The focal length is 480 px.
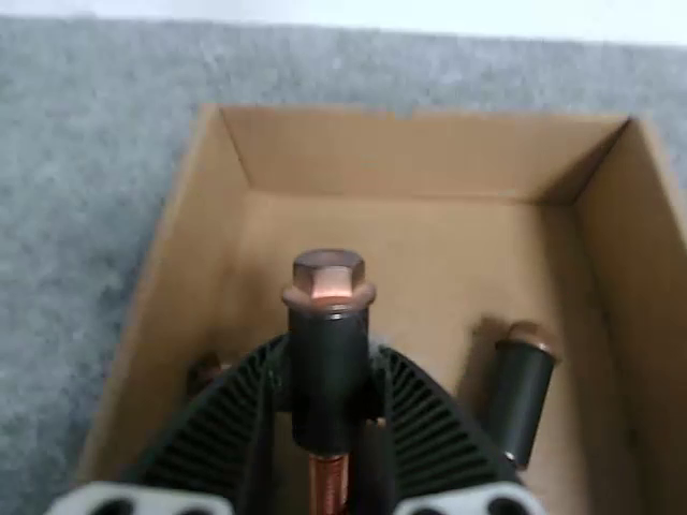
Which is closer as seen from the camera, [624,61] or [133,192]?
[133,192]

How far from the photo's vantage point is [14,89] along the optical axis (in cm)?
27.7

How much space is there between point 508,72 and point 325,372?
0.804 ft

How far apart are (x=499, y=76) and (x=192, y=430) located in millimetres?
269

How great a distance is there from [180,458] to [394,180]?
16.4 centimetres

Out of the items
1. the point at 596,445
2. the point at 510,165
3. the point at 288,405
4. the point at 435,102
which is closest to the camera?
the point at 288,405

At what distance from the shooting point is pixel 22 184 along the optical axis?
236 millimetres

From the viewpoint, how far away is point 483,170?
0.216m

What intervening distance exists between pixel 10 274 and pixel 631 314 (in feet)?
0.822

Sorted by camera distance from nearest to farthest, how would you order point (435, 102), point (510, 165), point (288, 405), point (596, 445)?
point (288, 405) < point (596, 445) < point (510, 165) < point (435, 102)

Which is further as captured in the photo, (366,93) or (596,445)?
(366,93)

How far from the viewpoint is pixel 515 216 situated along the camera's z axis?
22.7 cm

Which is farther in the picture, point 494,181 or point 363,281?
point 494,181

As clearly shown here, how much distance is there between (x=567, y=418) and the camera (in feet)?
0.569

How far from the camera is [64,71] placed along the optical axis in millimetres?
287

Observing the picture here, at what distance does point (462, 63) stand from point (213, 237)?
0.194 metres

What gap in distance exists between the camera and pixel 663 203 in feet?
0.536

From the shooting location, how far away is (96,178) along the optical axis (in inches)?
9.38

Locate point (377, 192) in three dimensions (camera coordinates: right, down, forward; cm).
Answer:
(0.9, -3.1, 23.1)

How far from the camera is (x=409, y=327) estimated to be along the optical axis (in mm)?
195

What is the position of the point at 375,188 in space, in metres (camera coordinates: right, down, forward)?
(0.008, -0.033, 0.228)

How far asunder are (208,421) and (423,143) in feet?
0.487

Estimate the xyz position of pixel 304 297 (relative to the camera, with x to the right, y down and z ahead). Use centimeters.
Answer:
(-1.3, 0.9, 11.5)
